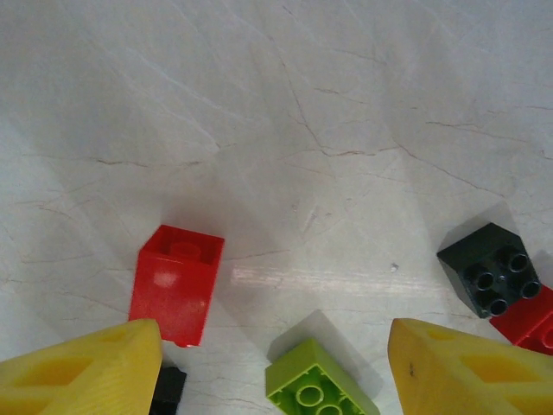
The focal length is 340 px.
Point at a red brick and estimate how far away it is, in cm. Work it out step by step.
Position in the image: (177, 281)
Edges: (134, 277), (212, 294)
Size in the image = sqrt((212 - 134)**2 + (294 - 277)**2) = 80 px
Physical size ~ 3.1 cm
Distance = focal length * physical size / size in the image = 340 * 3.1 / 80 = 13.2 cm
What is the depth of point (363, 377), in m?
0.190
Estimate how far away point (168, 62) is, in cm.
14.0
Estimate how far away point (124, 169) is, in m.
0.152
